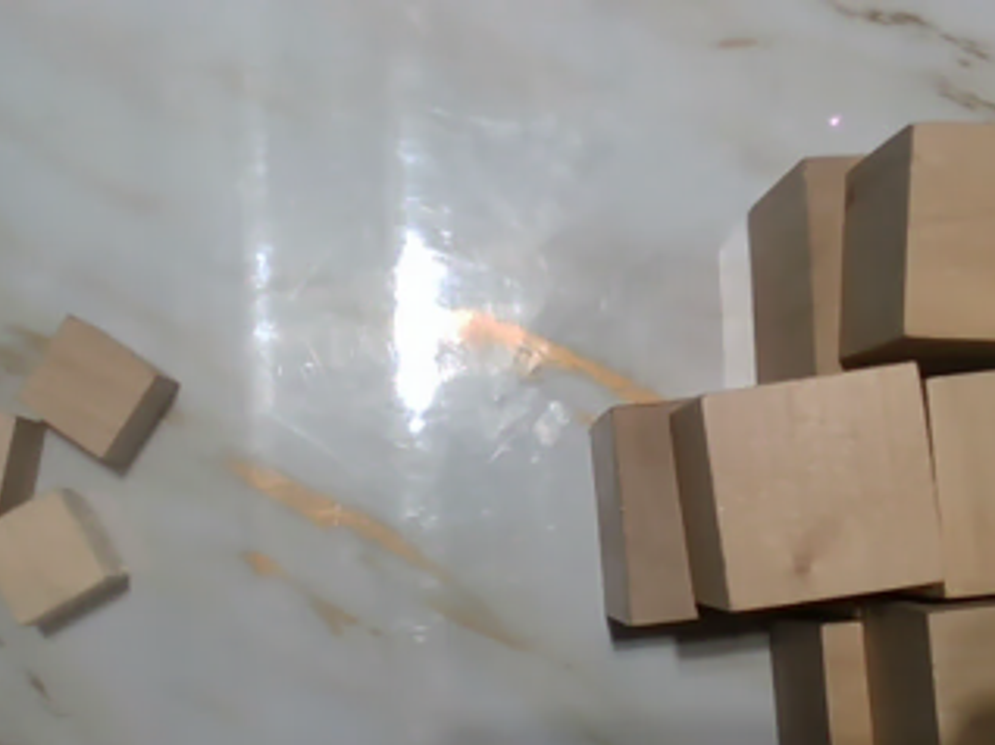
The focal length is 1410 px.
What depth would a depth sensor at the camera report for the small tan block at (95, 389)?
398 mm.

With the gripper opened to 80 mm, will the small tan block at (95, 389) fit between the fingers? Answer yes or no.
Yes.

